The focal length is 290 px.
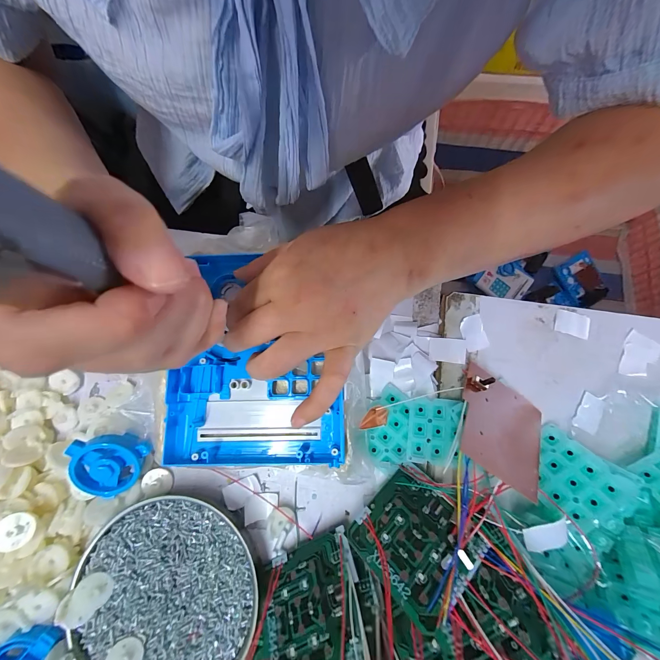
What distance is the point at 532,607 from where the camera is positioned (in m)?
0.166

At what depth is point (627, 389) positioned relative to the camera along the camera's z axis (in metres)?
0.239

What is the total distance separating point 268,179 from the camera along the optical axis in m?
0.220

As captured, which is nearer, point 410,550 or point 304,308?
point 304,308

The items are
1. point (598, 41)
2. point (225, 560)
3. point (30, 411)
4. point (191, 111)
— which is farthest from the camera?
point (30, 411)

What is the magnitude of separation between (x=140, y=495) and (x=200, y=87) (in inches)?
12.07

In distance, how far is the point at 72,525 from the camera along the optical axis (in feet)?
0.749

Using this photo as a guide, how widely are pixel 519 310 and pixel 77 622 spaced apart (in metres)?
0.415

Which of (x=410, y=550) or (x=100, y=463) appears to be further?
(x=100, y=463)

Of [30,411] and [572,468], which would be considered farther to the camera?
[30,411]

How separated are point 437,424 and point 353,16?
0.848 feet

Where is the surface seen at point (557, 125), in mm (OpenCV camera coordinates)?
(528, -476, 672)

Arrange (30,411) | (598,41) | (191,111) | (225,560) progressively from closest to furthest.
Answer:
(598,41) < (191,111) < (225,560) < (30,411)

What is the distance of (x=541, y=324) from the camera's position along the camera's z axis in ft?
0.829

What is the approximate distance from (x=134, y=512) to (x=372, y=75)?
0.348 metres

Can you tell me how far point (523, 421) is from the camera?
0.750 feet

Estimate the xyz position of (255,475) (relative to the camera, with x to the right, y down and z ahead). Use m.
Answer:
(-0.063, 0.124, 0.246)

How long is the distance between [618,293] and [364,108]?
47.94 inches

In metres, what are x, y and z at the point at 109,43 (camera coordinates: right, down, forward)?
(-0.131, -0.170, 0.172)

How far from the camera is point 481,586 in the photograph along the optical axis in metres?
0.178

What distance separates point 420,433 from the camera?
0.231m

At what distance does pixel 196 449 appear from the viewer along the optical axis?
0.219 m

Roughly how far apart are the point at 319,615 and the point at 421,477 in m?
0.113
